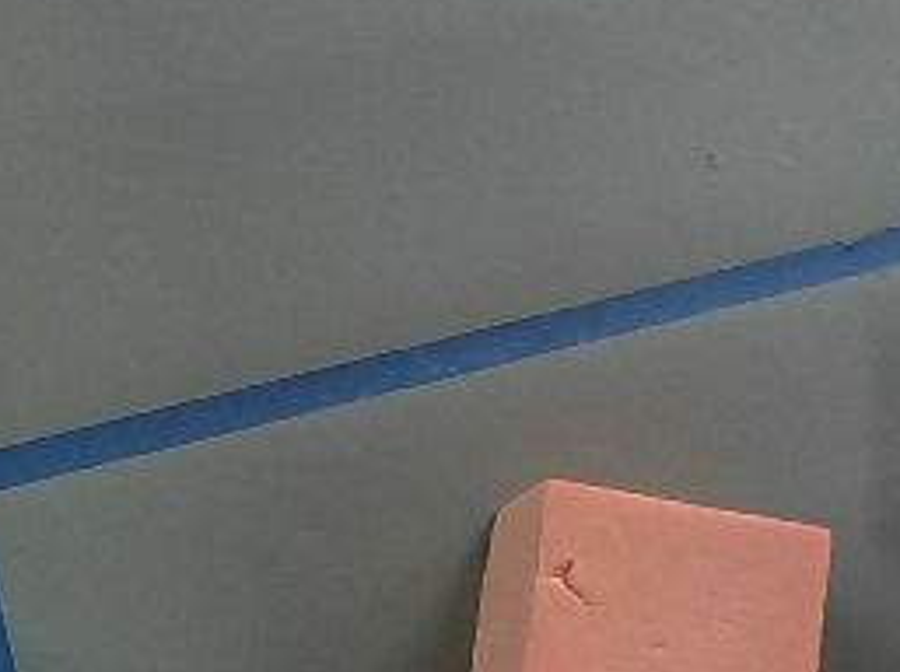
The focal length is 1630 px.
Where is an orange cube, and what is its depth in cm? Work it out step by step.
Pixel: (642, 624)
Edges: (482, 617), (818, 665)
Size in the image = √((818 − 482)² + (665 − 617)²) = 339 px
Real size ≈ 7.4 cm
Depth = focal length × real size ÷ size in the image = 1630 × 7.4 ÷ 339 = 35.6 cm
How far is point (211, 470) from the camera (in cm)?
39.5
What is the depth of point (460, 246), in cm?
41.0
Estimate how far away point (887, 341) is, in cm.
41.7
